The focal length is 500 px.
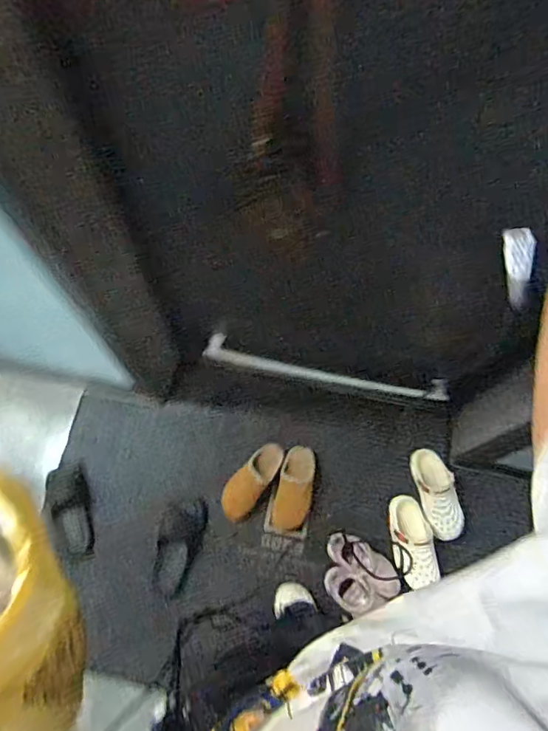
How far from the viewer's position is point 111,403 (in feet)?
4.928

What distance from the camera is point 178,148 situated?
3.229ft

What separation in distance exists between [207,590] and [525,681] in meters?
1.252

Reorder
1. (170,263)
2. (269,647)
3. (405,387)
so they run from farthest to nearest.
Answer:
(405,387) → (269,647) → (170,263)

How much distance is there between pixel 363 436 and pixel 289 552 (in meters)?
0.415

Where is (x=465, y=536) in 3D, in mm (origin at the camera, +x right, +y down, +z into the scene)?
(544, 485, 1422)

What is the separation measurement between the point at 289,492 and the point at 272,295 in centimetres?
58.8

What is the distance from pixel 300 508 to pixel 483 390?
2.006ft

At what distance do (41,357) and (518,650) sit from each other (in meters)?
1.627

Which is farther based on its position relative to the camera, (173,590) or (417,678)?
(173,590)

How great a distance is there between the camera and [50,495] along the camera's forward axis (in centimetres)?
142.4

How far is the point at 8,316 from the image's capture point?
1622 millimetres

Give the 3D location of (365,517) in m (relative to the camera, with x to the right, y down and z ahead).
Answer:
(0.276, 0.458, 1.506)

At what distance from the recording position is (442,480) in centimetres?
144.5

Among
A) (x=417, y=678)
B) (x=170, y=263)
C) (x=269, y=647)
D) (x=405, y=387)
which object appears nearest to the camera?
(x=417, y=678)

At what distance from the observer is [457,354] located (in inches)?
55.60

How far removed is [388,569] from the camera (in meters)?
1.363

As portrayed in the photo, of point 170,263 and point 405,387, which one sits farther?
point 405,387

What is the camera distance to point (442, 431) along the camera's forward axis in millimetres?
1476

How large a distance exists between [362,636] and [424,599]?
82 mm

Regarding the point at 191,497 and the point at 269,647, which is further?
the point at 191,497

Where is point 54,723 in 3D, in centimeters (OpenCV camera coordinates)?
(-22.9, 37.3, 52.2)

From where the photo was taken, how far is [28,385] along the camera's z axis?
1.657 metres
